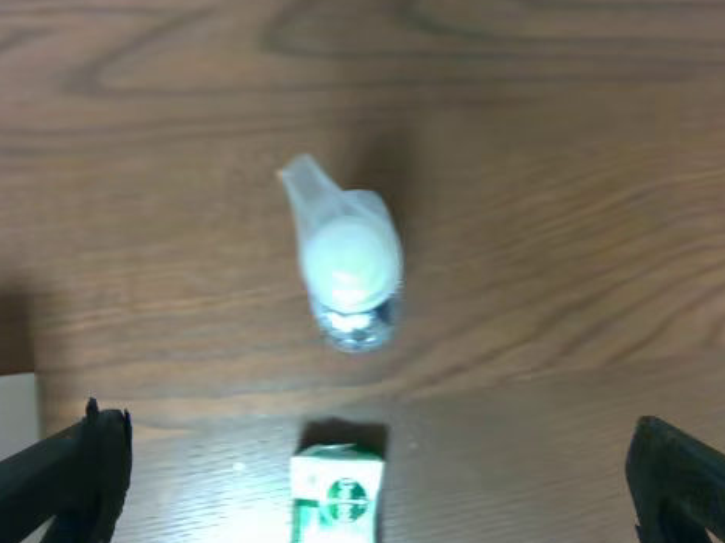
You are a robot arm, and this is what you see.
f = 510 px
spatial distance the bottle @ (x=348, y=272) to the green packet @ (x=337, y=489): 17.3 centimetres
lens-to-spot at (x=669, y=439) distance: 8.1 centimetres
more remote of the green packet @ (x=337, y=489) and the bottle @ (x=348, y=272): The green packet
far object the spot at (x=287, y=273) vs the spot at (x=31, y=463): The spot at (x=287, y=273)
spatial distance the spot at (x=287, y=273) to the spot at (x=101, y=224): 13.0 centimetres
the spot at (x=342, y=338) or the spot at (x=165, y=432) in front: The spot at (x=342, y=338)
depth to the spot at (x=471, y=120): 35.0 centimetres
